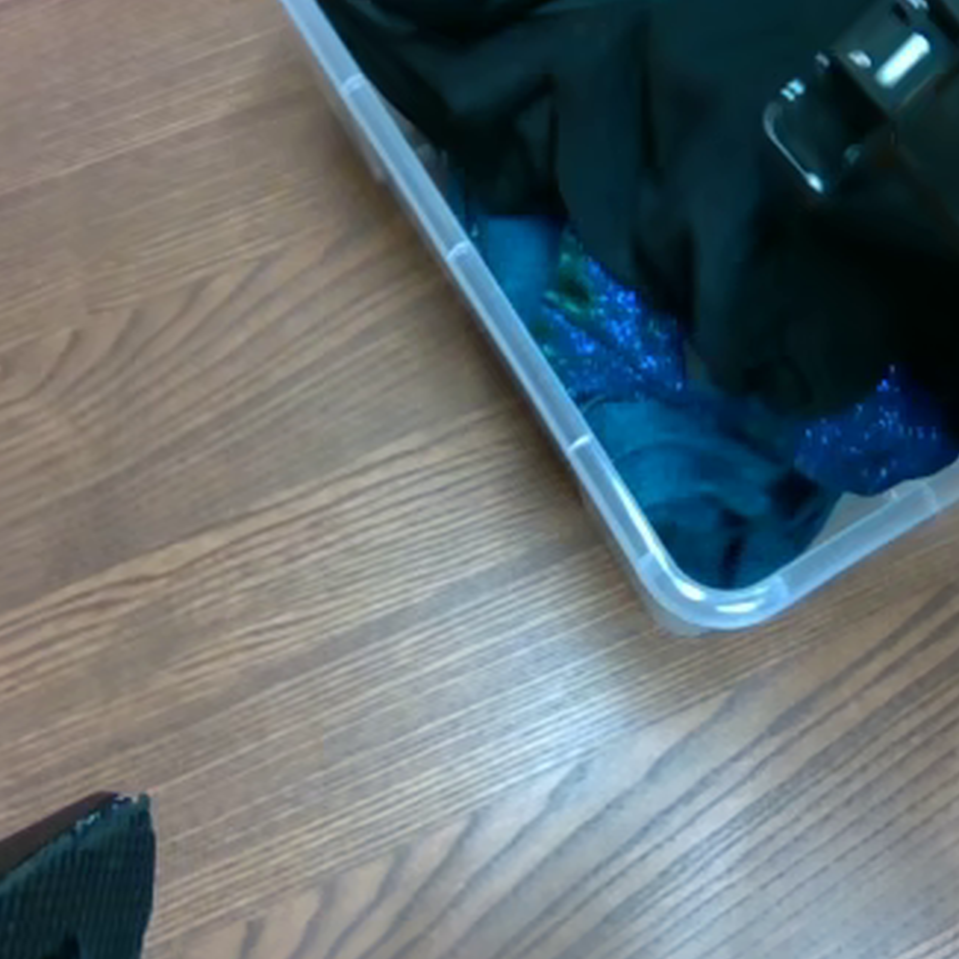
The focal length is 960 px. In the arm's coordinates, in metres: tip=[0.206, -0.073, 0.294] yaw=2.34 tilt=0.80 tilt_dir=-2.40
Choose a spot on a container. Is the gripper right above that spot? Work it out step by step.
Container: at (695, 610)
Going straight down, the gripper lands at: (577, 847)
Offset right in the image ≈ 0.033 m
Offset up in the image ≈ 0.066 m
Image right, in the arm's axes = (cos(yaw), sin(yaw)) = (cos(2.34), sin(2.34)) = (-0.696, 0.718)
Image up, in the arm's axes = (-sin(yaw), cos(yaw)) = (-0.718, -0.696)
Move = offset right × image right + offset up × image up = 0.033 × (-0.696, 0.718) + 0.066 × (-0.718, -0.696) = (-0.070, -0.022) m
Target = tip + move = (0.206, -0.073) + (-0.070, -0.022) = (0.136, -0.095) m
Length of the move = √((-0.070)² + (-0.022)²) = 0.073 m
Lined up (within 0.02 m)? 0.073 ≥ 0.02, so no
